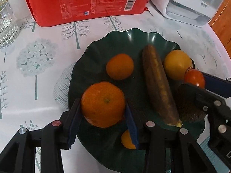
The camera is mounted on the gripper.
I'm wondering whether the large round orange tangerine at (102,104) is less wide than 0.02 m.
No.
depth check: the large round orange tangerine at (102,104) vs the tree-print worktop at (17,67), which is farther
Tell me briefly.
The tree-print worktop lies farther out.
